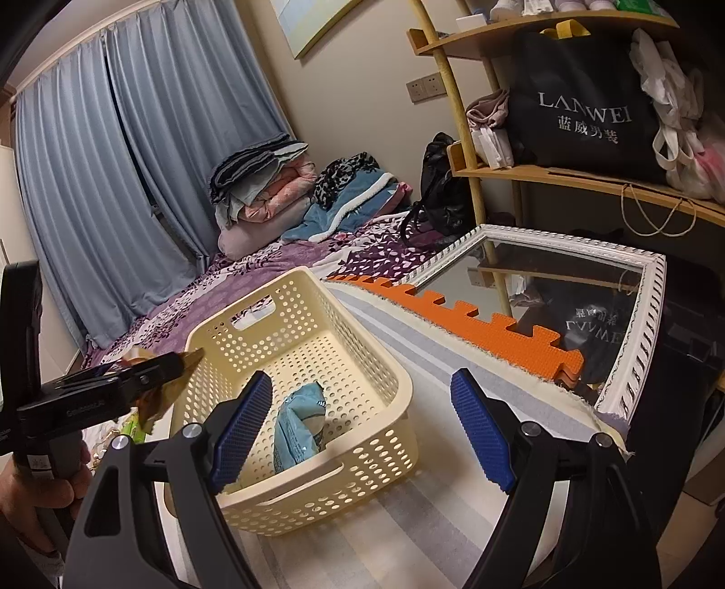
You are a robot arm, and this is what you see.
The depth of the spot at pixel (174, 129) is 116.8 cm.
The distance separating the spot at pixel (193, 129) and the spot at pixel (174, 129) is roughly 13.3 cm.
Straight-line distance, the spot at pixel (497, 449) to the spot at pixel (462, 402): 3.3 cm.
In camera coordinates, the spot at pixel (486, 80) has a depth of 58.6 cm.
In this image, the depth of the spot at pixel (448, 347) is roughly 30.1 cm.
Relative to the camera, the spot at pixel (193, 129) sits at a depth of 125.9 cm.
The distance from the camera to the spot at pixel (134, 223) comes out to 114.5 cm.
The distance from the camera to the spot at pixel (497, 449) is 7.1 cm.
